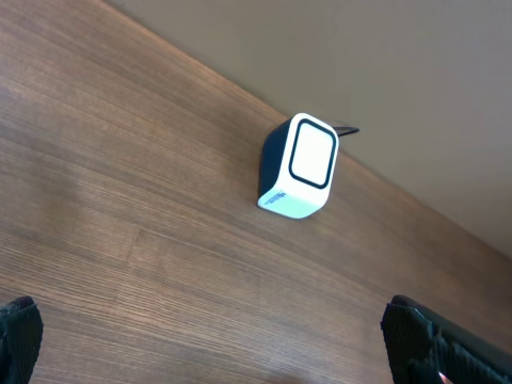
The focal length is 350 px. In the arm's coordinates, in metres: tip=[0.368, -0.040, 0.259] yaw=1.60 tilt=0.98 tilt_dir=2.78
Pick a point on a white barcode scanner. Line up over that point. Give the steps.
White barcode scanner: pixel (302, 143)
Going straight down, the gripper lands at: (61, 335)
Offset right in the image ≈ 0.245 m
Offset up in the image ≈ 0.239 m
Image right, in the arm's axes = (cos(yaw), sin(yaw)) = (cos(1.60), sin(1.60)) = (-0.029, 1.000)
Image up, in the arm's axes = (-sin(yaw), cos(yaw)) = (-1.000, -0.029)
Move = offset right · image right + offset up · image up = 0.245 · (-0.029, 1.000) + 0.239 · (-1.000, -0.029) = (-0.246, 0.238) m
New position = tip + move = (0.368, -0.040) + (-0.246, 0.238) = (0.122, 0.198) m
Distance to move = √((-0.246)² + 0.238²) = 0.342 m
Already lined up (within 0.02 m)? 0.342 ≥ 0.02, so no
